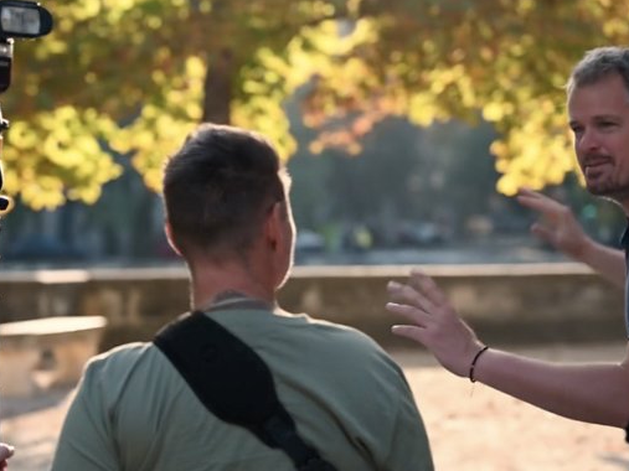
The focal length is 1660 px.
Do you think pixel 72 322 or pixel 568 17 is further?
pixel 72 322

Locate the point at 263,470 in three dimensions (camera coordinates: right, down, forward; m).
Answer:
(-0.08, 0.36, 2.53)

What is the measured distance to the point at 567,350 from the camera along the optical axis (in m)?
18.9

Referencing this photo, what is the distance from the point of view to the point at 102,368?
2.55 m

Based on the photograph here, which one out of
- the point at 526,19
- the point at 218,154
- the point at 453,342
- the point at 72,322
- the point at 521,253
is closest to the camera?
the point at 218,154

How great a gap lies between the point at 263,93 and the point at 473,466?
6.17m

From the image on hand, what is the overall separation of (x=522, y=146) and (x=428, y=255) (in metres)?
52.5

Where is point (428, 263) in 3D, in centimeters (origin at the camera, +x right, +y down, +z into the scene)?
(406, 100, 5936)

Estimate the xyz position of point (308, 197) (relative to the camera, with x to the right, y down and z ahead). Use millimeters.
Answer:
(-273, -1644, 72140)

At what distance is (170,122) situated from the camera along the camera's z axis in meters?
16.3

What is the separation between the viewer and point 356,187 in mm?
78549

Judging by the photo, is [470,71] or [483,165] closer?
[470,71]

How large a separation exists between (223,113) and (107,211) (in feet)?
161

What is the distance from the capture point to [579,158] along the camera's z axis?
3464 mm

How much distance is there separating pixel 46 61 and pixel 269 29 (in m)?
1.84

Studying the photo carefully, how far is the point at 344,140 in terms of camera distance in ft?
61.1

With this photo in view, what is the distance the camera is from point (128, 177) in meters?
62.7

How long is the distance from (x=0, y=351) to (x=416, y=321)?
11.3m

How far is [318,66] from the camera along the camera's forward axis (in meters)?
15.7

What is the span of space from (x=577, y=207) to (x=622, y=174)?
62.1 metres

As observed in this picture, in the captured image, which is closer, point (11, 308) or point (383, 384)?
point (383, 384)

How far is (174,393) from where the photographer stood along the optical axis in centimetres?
251

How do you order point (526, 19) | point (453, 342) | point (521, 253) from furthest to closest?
point (521, 253) > point (526, 19) > point (453, 342)
